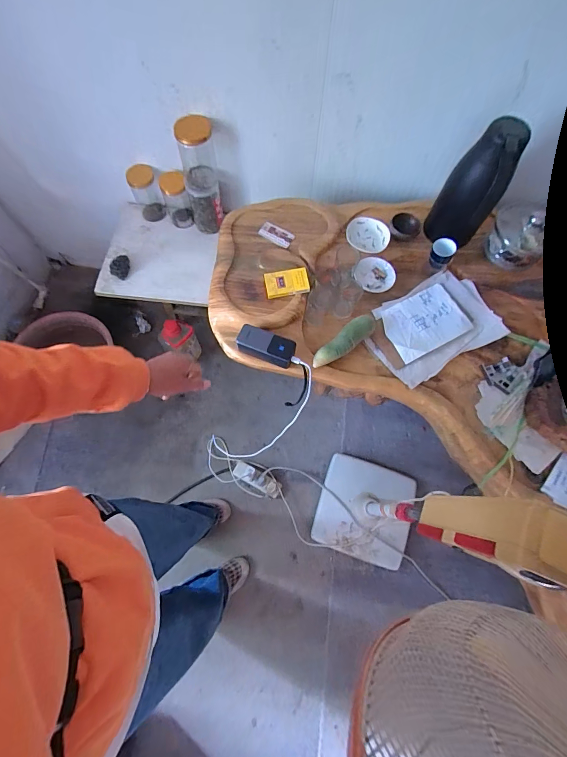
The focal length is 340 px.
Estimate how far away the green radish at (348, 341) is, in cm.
80.8
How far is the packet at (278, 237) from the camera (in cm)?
91.1
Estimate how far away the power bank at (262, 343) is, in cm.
78.7
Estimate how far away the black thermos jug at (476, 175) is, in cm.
80.3
